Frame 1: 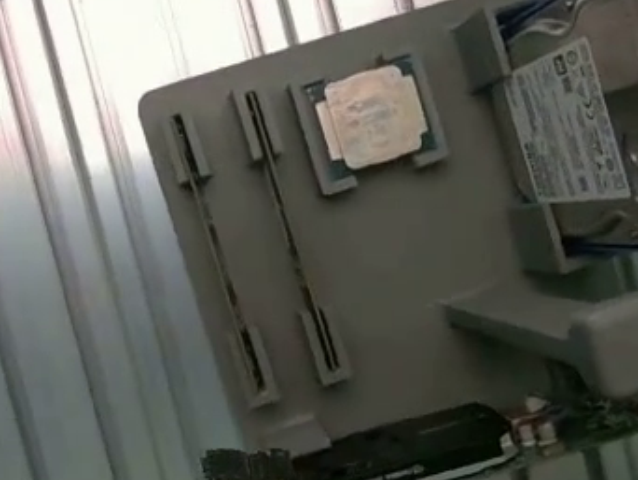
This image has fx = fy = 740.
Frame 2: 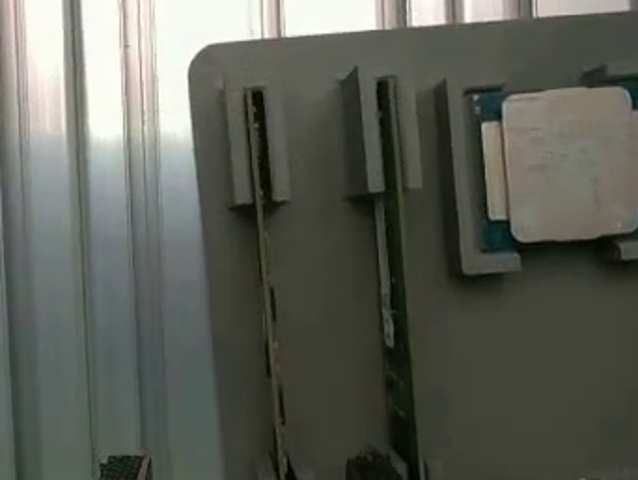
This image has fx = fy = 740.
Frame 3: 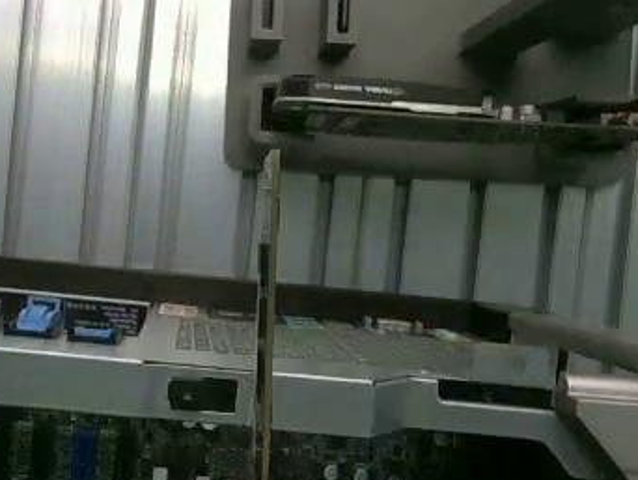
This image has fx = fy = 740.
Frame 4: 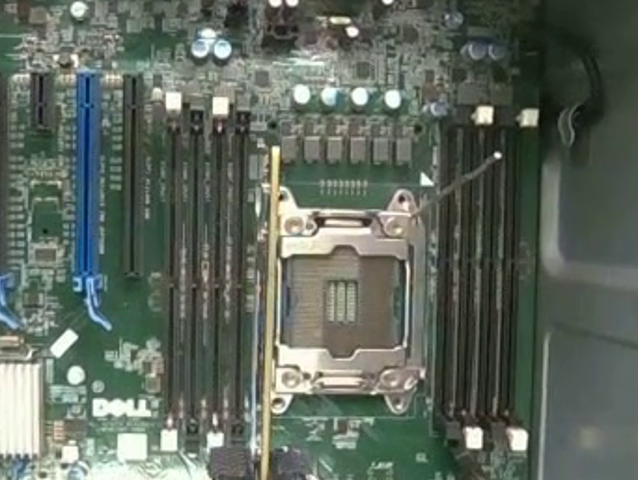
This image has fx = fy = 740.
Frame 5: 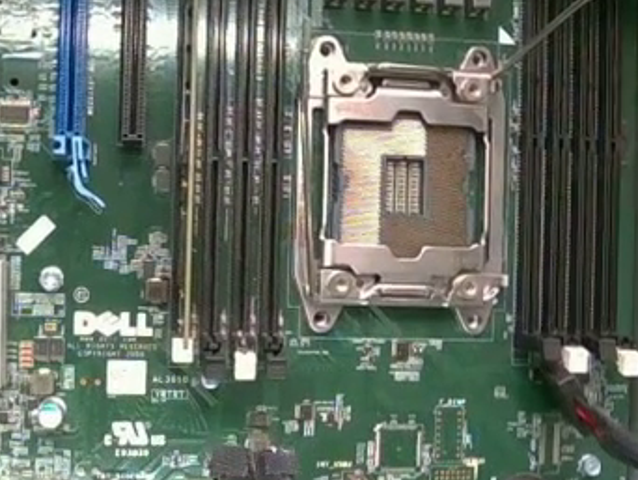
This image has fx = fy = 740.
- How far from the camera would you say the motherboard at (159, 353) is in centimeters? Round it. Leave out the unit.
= 25
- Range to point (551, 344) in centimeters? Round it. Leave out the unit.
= 26
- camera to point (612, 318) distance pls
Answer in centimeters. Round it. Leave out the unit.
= 28
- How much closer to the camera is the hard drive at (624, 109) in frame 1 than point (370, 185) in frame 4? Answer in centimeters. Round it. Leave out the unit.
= 7
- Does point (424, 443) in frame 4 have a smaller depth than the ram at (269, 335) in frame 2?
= No.
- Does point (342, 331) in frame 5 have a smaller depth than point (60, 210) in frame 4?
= Yes.
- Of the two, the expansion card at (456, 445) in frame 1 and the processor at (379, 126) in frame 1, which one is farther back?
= processor
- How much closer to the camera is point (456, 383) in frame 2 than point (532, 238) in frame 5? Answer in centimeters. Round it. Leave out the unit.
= 5
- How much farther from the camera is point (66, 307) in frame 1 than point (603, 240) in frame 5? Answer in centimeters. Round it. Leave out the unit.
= 7
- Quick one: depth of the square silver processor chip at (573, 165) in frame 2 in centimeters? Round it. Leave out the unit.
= 22
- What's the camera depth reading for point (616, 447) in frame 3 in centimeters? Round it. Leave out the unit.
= 23
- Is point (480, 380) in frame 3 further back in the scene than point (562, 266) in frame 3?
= No.
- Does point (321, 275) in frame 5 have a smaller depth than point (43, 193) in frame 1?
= Yes.
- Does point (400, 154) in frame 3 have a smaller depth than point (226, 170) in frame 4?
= No.
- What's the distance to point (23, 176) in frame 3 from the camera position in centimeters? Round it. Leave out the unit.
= 35
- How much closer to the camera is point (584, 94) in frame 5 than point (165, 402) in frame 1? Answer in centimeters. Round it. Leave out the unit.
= 8
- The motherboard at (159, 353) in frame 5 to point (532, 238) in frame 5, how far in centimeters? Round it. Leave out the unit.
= 14
